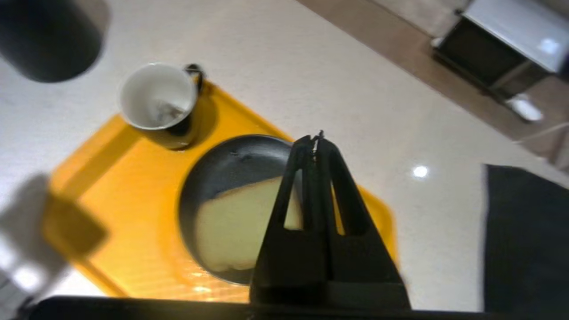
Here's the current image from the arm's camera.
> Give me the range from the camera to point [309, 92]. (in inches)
17.0 inches
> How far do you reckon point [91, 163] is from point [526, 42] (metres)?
1.487 metres
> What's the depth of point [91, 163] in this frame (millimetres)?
359 millimetres
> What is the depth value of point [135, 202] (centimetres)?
36.6 centimetres
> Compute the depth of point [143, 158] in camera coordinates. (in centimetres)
38.8 centimetres
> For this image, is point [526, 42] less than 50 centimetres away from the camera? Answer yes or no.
no
